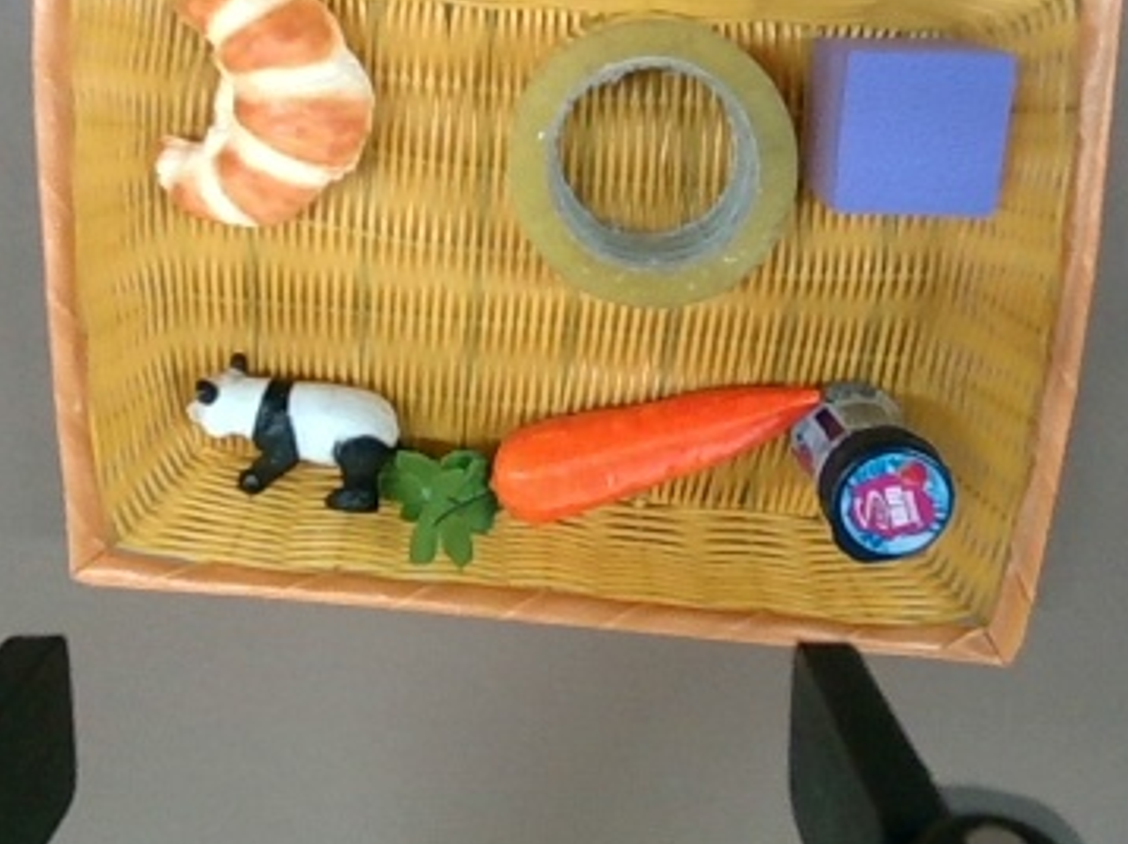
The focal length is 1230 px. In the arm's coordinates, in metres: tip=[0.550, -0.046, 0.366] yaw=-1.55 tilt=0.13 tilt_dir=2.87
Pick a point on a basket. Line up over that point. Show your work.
Basket: at (404, 288)
Going straight down, the gripper lands at: (515, 219)
Error right in the picture ≈ -0.049 m
Error up in the picture ≈ -0.030 m
Picture right, in the arm's axes = (cos(yaw), sin(yaw)) = (cos(-1.55), sin(-1.55)) = (0.021, -1.000)
Picture up, in the arm's axes = (-sin(yaw), cos(yaw)) = (1.000, 0.021)
Move = error right * picture right + error up * picture up = -0.049 * (0.021, -1.000) + (-0.030) * (1.000, 0.021) = (-0.031, 0.048) m
Target = tip + move = (0.550, -0.046) + (-0.031, 0.048) = (0.519, 0.002) m
Distance to move = sqrt((-0.031)^2 + 0.048^2) = 0.057 m
Lined up before the move (within 0.02 m)? 0.057 >= 0.02, so no
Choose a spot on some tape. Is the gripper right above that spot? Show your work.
Tape: at (669, 269)
Going straight down, the gripper lands at: (515, 219)
Error right in the picture ≈ 0.062 m
Error up in the picture ≈ -0.011 m
Picture right, in the arm's axes = (cos(yaw), sin(yaw)) = (cos(-1.55), sin(-1.55)) = (0.021, -1.000)
Picture up, in the arm's axes = (-sin(yaw), cos(yaw)) = (1.000, 0.021)
Move = error right * picture right + error up * picture up = 0.062 * (0.021, -1.000) + (-0.011) * (1.000, 0.021) = (-0.010, -0.062) m
Target = tip + move = (0.550, -0.046) + (-0.010, -0.062) = (0.540, -0.108) m
Distance to move = sqrt((-0.010)^2 + (-0.062)^2) = 0.063 m
Lined up (within 0.02 m)? 0.063 >= 0.02, so no
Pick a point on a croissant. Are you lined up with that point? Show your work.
Croissant: at (291, 121)
Going straight down, the gripper lands at: (515, 219)
Error right in the picture ≈ -0.083 m
Error up in the picture ≈ 0.049 m
Picture right, in the arm's axes = (cos(yaw), sin(yaw)) = (cos(-1.55), sin(-1.55)) = (0.021, -1.000)
Picture up, in the arm's axes = (-sin(yaw), cos(yaw)) = (1.000, 0.021)
Move = error right * picture right + error up * picture up = -0.083 * (0.021, -1.000) + 0.049 * (1.000, 0.021) = (0.047, 0.084) m
Target = tip + move = (0.550, -0.046) + (0.047, 0.084) = (0.597, 0.038) m
Distance to move = sqrt(0.047^2 + 0.084^2) = 0.096 m
Lined up (within 0.02 m)? 0.096 >= 0.02, so no
